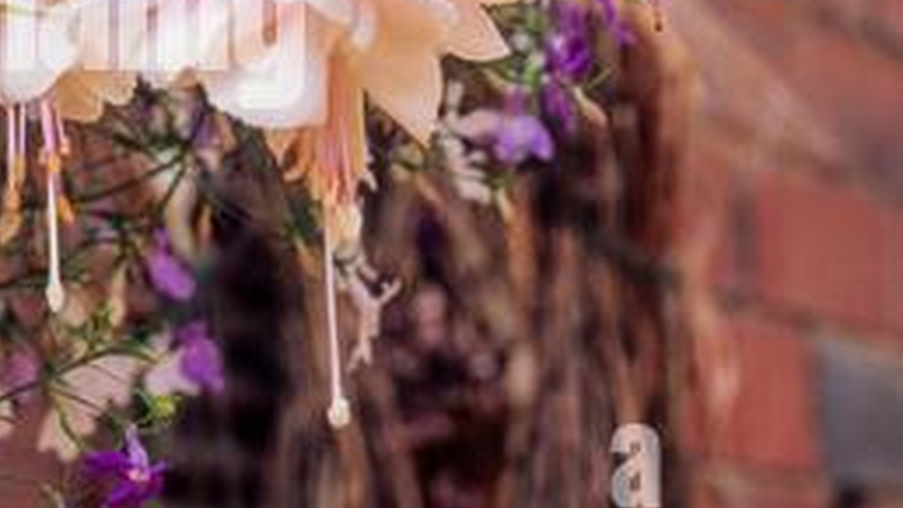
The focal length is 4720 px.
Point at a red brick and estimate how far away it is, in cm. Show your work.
Pixel: (768, 401)
Edge pixels: (764, 320), (775, 467)
Size in pixels = √((775 − 764)² + (467 − 320)²) = 147 px
Real size ≈ 5.9 cm
Distance = focal length × real size / size in pixels = 4720 × 5.9 / 147 = 189.4 cm
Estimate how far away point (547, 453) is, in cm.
143.6
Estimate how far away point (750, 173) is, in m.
1.888
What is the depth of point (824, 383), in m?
1.956
